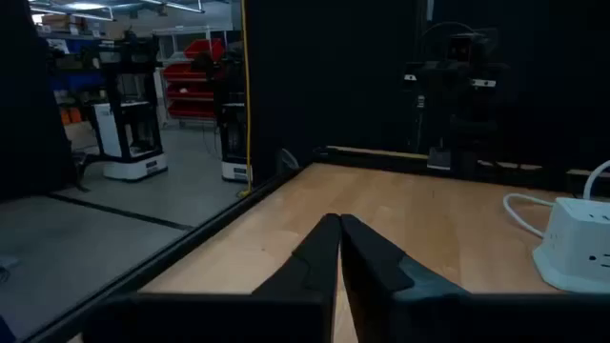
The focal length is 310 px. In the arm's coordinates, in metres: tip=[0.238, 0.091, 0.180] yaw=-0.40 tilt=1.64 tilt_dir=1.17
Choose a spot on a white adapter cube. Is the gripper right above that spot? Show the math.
White adapter cube: at (573, 252)
Going straight down, the gripper lands: below the image
Offset right in the image ≈ 0.290 m
Offset up in the image ≈ 0.208 m
Image right, in the arm's axes = (cos(yaw), sin(yaw)) = (cos(-0.40), sin(-0.40)) = (0.921, -0.389)
Image up, in the arm's axes = (-sin(yaw), cos(yaw)) = (0.389, 0.921)
Move = offset right × image right + offset up × image up = 0.290 × (0.921, -0.389) + 0.208 × (0.389, 0.921) = (0.348, 0.079) m
Goal = tip + move = (0.238, 0.091) + (0.348, 0.079) = (0.586, 0.170) m
Distance to move = √(0.348² + 0.079²) = 0.357 m
Lined up (within 0.02 m)? 0.357 ≥ 0.02, so no
